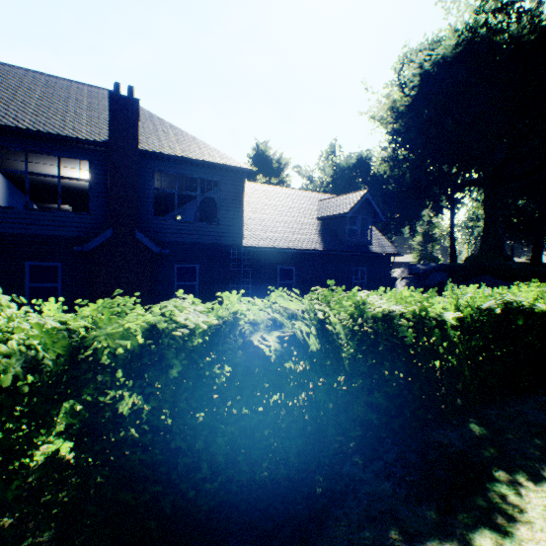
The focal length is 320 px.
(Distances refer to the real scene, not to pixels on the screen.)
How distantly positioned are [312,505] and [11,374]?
3.48 meters

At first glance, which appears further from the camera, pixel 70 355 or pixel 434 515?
pixel 434 515

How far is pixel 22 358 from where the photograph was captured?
8.92 feet

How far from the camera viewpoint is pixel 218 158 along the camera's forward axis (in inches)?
549

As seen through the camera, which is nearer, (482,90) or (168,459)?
(168,459)

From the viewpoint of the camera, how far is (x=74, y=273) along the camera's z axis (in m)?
11.3

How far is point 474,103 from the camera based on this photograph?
95.6ft

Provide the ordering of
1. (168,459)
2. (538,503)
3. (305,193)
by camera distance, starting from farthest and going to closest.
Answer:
(305,193) > (538,503) > (168,459)

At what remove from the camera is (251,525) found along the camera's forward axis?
11.0 feet

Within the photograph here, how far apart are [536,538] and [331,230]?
16.2 m

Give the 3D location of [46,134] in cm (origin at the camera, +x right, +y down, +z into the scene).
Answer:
(-754, -461, 1035)

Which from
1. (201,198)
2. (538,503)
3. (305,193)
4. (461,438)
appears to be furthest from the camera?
(305,193)

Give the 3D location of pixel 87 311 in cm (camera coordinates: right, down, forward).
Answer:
(-272, 56, 457)

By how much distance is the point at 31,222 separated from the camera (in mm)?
10593

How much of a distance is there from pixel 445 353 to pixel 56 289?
12267 mm

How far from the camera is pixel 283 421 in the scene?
13.7ft

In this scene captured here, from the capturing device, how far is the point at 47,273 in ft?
36.5

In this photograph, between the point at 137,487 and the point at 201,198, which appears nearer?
the point at 137,487

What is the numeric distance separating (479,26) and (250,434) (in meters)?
39.8

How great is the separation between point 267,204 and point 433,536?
16.6 m

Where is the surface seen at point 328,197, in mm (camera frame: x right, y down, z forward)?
(3617, -4927, 20785)

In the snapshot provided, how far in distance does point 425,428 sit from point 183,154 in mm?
12346

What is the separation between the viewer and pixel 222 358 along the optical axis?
13.0 ft
